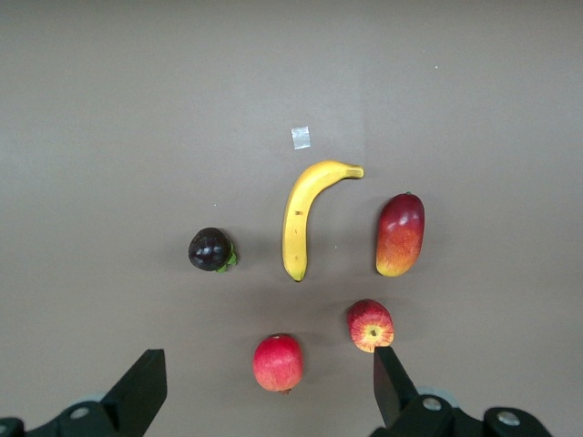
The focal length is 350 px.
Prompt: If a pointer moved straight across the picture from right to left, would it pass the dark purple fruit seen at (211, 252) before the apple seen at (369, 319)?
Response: no

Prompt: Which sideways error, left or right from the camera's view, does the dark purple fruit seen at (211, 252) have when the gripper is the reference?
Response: left

